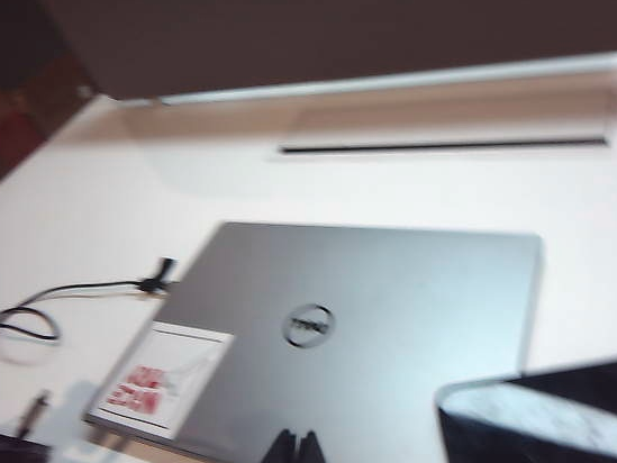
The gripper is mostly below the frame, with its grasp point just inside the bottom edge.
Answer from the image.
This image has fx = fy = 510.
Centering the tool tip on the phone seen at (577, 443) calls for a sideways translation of 14 centimeters to the right.
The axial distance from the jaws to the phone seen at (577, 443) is 13 centimeters.
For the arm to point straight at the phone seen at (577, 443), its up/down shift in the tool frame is 16 centimeters down.
